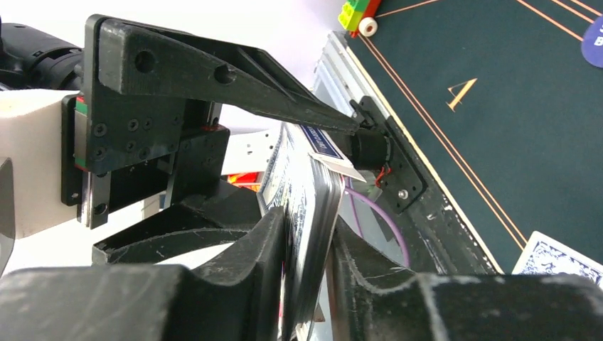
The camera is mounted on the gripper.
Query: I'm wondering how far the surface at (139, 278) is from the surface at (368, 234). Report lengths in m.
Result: About 0.507 m
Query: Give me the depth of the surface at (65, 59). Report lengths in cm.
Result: About 16.1 cm
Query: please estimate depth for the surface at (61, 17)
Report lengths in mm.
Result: About 478 mm
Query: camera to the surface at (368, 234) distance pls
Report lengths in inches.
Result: About 20.3 in
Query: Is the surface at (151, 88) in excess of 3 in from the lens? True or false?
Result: True
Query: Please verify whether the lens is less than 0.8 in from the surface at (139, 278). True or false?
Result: False
